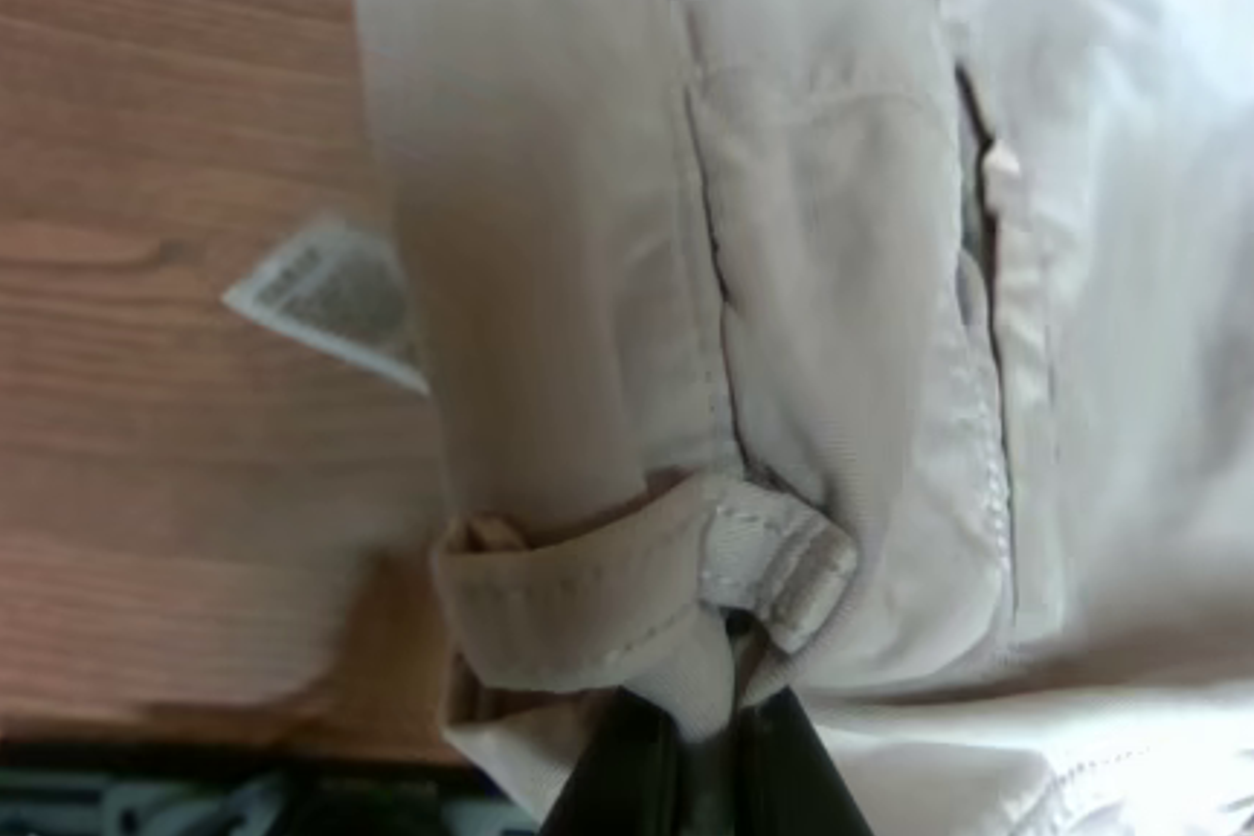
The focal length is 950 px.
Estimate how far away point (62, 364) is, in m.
0.337
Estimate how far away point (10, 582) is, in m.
0.354
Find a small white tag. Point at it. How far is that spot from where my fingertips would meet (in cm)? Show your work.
Where the fingertips would meet: at (711, 720), depth ≈ 9.5 cm
Small white tag: at (326, 291), depth ≈ 34.2 cm
Ahead = object depth − fingertip depth = 34.2 − 9.5 = 24.7 cm
Right of the fingertips ≈ -14.3 cm
Down from the fingertips ≈ -6.8 cm
Straight-line distance = √(ahead² + right² + down²) = √(24.7² + (-14.3)² + (-6.8)²) = 29.3 cm
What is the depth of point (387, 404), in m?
0.355
